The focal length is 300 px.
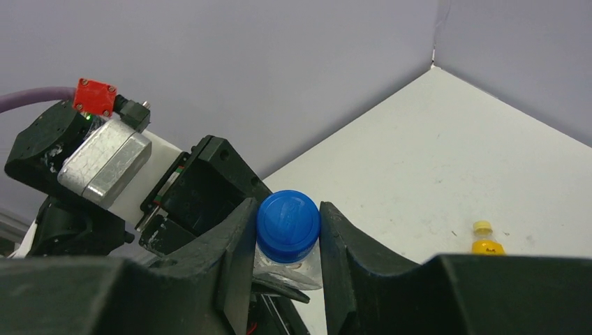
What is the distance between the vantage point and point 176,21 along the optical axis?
478mm

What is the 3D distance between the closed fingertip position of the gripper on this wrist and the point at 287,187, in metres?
0.634

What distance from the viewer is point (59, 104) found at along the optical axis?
0.745ft

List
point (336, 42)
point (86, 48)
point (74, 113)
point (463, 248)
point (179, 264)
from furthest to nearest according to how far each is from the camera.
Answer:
point (336, 42)
point (463, 248)
point (86, 48)
point (74, 113)
point (179, 264)

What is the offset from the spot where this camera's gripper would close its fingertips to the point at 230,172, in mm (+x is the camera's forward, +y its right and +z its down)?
(67, -42, -15)

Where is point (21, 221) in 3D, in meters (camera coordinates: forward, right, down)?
(0.552, -0.502, 0.100)

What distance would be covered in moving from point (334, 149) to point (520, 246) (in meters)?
0.449

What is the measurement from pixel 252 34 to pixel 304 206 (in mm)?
506

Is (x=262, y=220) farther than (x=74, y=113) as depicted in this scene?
No

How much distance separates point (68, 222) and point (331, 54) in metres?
0.589

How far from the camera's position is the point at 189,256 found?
77 mm

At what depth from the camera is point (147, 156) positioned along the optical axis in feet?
0.591

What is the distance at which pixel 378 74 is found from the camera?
0.801m

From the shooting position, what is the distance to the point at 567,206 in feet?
1.906

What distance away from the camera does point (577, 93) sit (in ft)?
1.983

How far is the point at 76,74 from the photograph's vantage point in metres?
0.452

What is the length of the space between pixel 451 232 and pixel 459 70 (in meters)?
0.475

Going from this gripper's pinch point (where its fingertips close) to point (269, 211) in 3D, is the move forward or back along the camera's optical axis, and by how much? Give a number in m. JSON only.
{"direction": "back", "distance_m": 0.020}

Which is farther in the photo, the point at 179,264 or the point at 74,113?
the point at 74,113

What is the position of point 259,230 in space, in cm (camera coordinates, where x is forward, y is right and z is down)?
(12.8, -1.4, 2.7)

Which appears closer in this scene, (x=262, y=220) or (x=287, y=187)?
(x=262, y=220)

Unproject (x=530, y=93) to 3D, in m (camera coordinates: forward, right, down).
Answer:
(0.688, 0.545, -0.170)

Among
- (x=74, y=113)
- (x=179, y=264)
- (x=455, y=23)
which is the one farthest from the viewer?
(x=455, y=23)

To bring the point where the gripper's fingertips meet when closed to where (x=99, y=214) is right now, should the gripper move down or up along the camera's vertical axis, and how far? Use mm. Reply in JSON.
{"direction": "down", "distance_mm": 24}

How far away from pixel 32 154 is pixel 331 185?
2.017ft

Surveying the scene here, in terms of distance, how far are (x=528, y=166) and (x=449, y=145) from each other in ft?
0.528

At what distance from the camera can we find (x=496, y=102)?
76.3 centimetres
